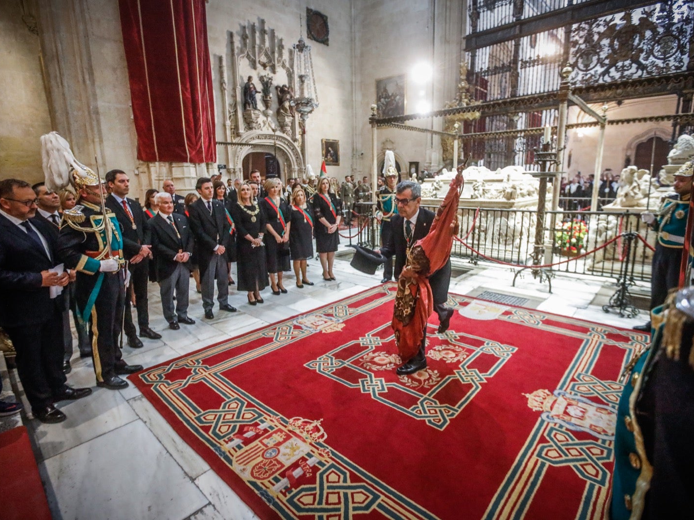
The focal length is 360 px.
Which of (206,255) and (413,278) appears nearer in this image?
(413,278)

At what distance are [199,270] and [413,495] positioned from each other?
179 inches

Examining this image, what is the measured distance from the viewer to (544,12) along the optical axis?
44.1ft

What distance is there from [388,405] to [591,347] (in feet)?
8.10

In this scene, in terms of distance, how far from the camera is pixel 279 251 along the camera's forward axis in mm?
6107

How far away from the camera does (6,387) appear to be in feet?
10.5

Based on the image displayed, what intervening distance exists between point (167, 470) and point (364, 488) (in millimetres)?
1300

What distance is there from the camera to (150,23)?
8.76m

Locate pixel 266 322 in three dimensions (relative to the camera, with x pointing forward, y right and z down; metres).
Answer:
(4.89, -1.09, 0.84)

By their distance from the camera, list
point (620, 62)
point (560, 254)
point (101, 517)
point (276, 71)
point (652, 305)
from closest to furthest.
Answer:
point (101, 517) → point (652, 305) → point (560, 254) → point (620, 62) → point (276, 71)

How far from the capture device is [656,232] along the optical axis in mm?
4118

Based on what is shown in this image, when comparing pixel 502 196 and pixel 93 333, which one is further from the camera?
pixel 502 196

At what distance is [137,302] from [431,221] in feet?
11.7

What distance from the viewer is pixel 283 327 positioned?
466 centimetres

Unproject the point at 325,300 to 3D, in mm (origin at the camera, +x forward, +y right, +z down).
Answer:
(5682, -346, 645)

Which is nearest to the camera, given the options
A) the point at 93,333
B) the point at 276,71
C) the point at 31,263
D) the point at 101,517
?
the point at 101,517

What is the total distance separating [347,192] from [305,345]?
11537mm

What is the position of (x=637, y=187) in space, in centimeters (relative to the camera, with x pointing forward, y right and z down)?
(721, 591, -147)

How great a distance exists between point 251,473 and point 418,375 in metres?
1.71

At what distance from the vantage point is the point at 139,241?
13.8ft

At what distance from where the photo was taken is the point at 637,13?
11.7 m

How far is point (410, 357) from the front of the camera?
347 cm
